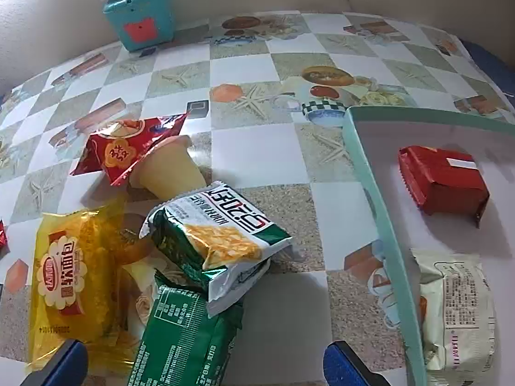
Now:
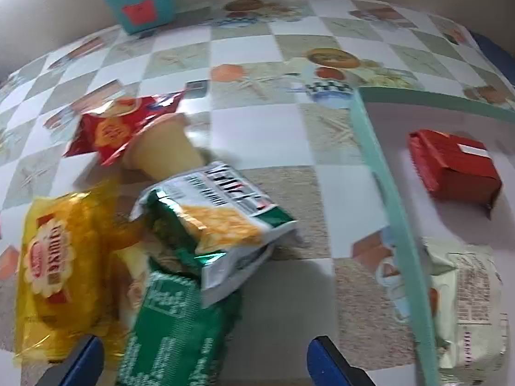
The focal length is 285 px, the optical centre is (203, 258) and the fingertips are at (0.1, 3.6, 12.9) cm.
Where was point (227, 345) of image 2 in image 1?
[229, 352]
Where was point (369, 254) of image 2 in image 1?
[361, 266]
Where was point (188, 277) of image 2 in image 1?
[193, 290]
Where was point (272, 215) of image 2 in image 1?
[269, 233]
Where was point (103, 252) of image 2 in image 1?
[112, 267]
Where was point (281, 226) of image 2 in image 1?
[277, 243]
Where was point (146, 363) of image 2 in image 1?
[154, 370]
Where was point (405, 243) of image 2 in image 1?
[394, 255]
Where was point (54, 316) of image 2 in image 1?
[67, 327]
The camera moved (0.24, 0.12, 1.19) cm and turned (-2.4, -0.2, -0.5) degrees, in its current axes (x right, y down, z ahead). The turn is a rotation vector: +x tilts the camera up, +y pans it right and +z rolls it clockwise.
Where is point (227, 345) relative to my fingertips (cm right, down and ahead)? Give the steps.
Match in image 1: (229, 352)
Lens distortion: small
Corrected for the turn = (229, 352) rotated by (2.4, 0.2, 0.5) degrees = (229, 339)
Disparity in y = 339 - 345 = -6 px, too small to triangulate
Estimated depth ≈ 14.0 cm
Right of the camera ≈ 1.2 cm
Down from the camera ≈ 4.5 cm
From the fingertips = (right, down, depth) - fingertips = (1.2, 4.5, 14.0) - (0.1, 3.6, 12.9) = (1.1, 0.9, 1.1) cm
Would closing now pinch that exact spot? maybe
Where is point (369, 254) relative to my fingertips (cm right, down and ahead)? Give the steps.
Match in image 1: (361, 266)
Lens distortion: too large to triangulate
Estimated depth ≈ 13.7 cm
Right of the camera ≈ 9.1 cm
Down from the camera ≈ -0.2 cm
From the fingertips = (right, down, depth) - fingertips = (9.1, -0.2, 13.7) - (0.1, 3.6, 12.9) = (9.0, -3.8, 0.8) cm
Would closing now pinch that exact spot? no
